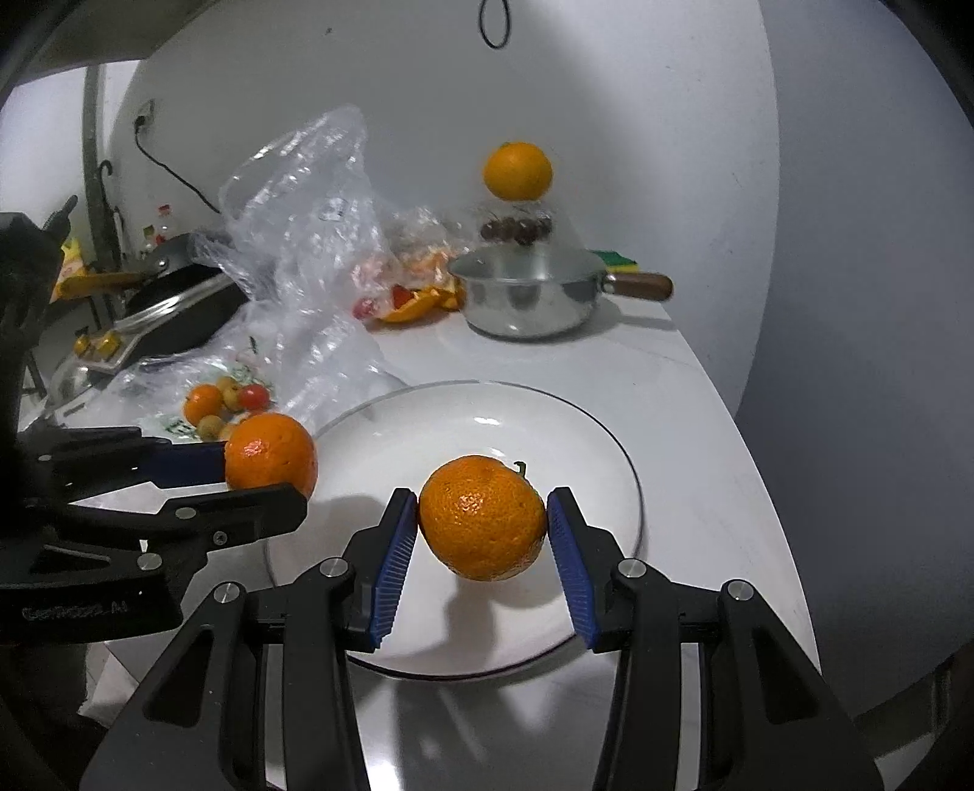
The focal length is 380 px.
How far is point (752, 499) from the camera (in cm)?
17.2
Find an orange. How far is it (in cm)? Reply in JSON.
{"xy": [481, 517], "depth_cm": 10.4}
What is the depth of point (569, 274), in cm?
38.3
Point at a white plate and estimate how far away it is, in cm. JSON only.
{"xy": [455, 627], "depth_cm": 13.0}
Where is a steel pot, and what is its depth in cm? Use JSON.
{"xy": [532, 292], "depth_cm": 32.0}
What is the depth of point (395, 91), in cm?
48.2
